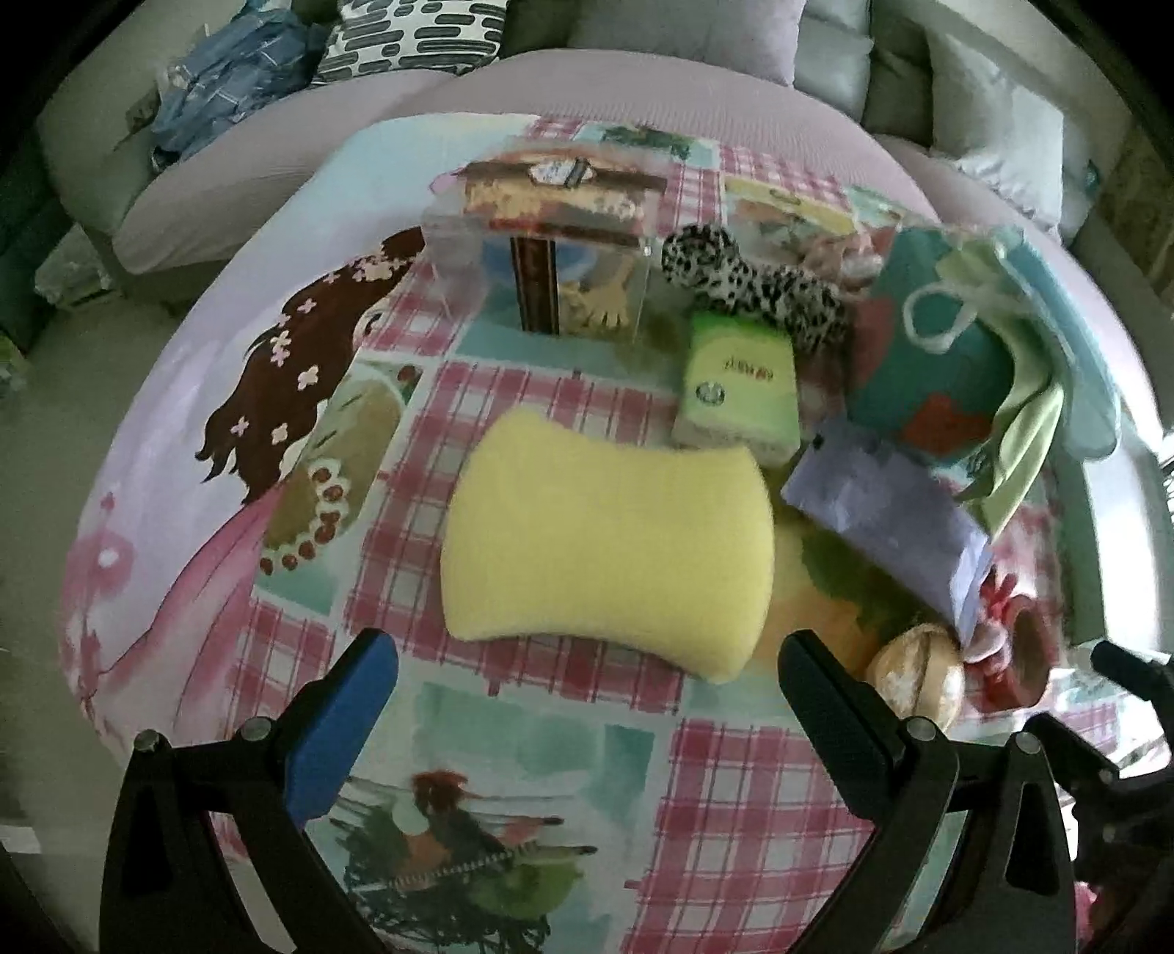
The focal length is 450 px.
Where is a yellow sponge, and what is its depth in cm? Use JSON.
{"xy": [608, 565], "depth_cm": 12.4}
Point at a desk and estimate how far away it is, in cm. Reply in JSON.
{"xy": [513, 742], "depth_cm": 13.0}
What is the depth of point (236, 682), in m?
0.13
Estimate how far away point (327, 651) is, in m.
0.14
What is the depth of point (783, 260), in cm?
22.9
